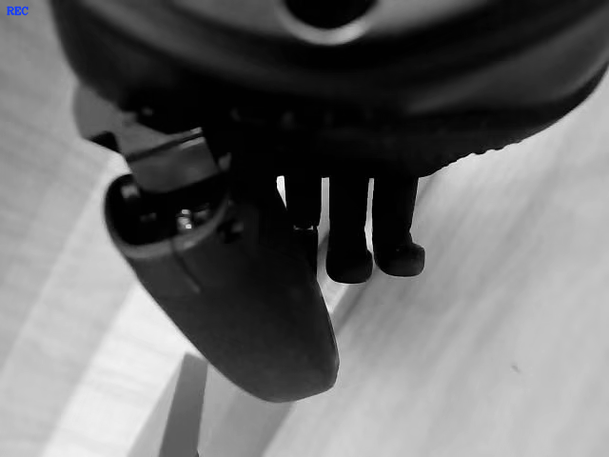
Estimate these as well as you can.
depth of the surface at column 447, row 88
Somewhere near 4.6 centimeters.
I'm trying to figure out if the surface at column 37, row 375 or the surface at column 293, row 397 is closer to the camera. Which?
The surface at column 293, row 397, I think.
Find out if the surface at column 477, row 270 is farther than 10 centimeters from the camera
yes
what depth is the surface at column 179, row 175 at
About 5.4 centimeters.
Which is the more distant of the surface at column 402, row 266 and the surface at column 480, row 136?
the surface at column 402, row 266
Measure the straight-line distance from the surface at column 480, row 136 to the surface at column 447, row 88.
Roughly 2.2 centimeters in a straight line.
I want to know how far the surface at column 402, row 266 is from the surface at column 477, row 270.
The distance is about 4.6 centimeters.
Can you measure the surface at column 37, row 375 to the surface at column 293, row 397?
Close to 45.7 centimeters.
